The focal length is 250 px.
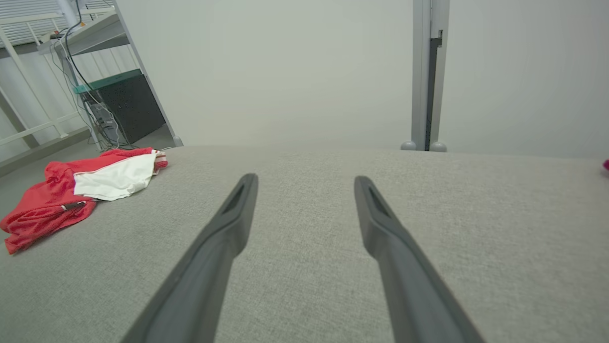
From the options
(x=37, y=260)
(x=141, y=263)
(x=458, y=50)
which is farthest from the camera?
(x=458, y=50)

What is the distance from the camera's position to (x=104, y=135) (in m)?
1.863

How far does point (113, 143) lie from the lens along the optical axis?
1853mm

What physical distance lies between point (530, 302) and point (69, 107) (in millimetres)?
3308

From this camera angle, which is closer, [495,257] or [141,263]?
[495,257]

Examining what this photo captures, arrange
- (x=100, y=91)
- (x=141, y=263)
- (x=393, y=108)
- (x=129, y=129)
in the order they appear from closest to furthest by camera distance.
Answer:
(x=141, y=263) < (x=393, y=108) < (x=100, y=91) < (x=129, y=129)

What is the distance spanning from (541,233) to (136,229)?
42.9 cm

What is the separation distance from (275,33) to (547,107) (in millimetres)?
645

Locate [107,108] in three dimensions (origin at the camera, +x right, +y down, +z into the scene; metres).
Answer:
(-1.401, -0.448, 1.712)

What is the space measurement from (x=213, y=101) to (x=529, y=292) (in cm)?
92.4

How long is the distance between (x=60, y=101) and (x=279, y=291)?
123.94 inches

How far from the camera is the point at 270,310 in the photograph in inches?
7.34

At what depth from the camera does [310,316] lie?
0.177 m

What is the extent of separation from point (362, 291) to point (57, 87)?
10.518 ft

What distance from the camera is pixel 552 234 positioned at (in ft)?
0.632

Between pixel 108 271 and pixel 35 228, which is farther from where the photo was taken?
pixel 35 228

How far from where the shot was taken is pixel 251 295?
0.654ft

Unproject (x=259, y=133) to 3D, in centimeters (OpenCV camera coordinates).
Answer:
(-15.8, -13.4, 85.7)

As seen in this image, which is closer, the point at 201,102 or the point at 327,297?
the point at 327,297

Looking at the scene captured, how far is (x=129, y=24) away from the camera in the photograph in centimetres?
85.3

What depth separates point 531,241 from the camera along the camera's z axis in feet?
0.625

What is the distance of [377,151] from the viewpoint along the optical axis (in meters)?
0.385

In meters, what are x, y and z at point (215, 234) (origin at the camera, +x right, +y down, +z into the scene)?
(-0.027, 0.019, 0.074)
